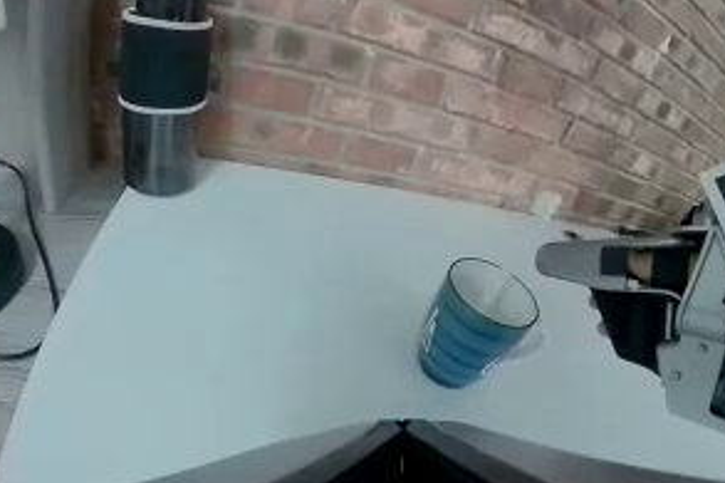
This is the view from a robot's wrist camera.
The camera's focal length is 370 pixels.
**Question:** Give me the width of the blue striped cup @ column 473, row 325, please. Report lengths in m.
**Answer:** 0.070 m

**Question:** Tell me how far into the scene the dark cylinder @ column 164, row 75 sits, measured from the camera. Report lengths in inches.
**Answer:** 11.6 in

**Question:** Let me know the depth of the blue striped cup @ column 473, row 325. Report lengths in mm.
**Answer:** 251 mm

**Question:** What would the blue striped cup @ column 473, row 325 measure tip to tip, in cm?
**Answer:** 10.6 cm

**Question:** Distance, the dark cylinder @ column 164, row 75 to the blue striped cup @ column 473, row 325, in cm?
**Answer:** 34.6 cm

